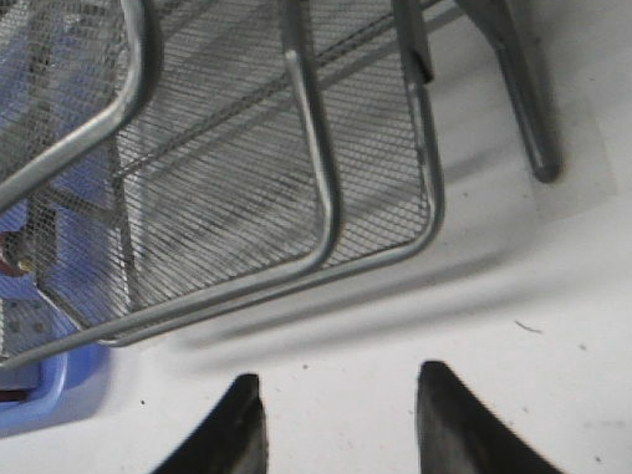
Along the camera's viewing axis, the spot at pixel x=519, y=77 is 24.1 cm out.
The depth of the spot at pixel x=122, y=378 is 41.7 cm.
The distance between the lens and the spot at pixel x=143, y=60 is 13.3 cm.
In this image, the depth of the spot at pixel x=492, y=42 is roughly 24.3 cm.
